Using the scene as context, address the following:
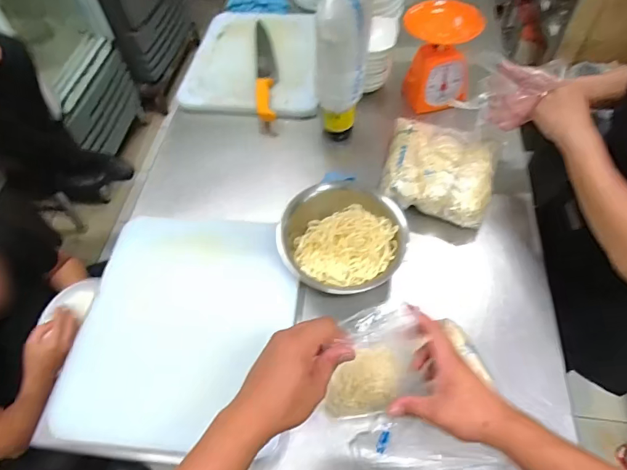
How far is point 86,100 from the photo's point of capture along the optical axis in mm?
1701

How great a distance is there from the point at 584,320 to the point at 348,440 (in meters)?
0.689

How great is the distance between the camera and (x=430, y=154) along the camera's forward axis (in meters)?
0.820

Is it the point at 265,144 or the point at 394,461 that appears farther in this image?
the point at 265,144

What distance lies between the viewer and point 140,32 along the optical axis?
1979mm

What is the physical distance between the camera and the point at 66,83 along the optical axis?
159.5 cm

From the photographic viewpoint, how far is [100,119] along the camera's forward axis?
179.4cm

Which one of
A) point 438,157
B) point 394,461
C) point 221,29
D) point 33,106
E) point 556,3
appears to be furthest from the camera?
point 556,3

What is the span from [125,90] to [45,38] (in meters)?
0.407

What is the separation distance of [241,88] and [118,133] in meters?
1.146

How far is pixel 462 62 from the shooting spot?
94.3 centimetres

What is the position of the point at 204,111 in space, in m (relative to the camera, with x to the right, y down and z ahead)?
(-0.259, -0.292, 1.011)

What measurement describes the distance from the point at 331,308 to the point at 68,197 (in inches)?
56.05

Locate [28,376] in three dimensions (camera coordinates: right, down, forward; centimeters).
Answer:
(-56.3, 28.0, 84.3)

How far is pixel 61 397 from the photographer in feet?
2.093

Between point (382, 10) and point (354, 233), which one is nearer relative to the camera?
point (354, 233)

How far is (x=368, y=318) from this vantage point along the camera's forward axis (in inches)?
21.00

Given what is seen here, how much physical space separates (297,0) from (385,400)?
3.779 ft

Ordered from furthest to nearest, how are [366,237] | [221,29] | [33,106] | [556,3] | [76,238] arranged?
[76,238], [556,3], [33,106], [221,29], [366,237]

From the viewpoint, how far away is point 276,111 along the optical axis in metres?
0.967

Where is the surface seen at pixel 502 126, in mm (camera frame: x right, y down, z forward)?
(351, -202, 795)

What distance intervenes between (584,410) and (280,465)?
54.85 inches

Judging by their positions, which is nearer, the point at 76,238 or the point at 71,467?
the point at 71,467
